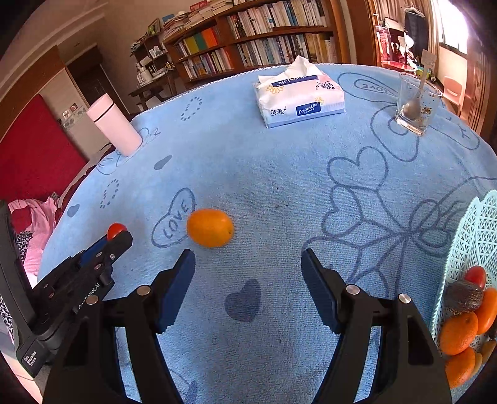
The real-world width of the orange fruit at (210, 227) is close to 4.5 centimetres.
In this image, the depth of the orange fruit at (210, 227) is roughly 16.3 centimetres.
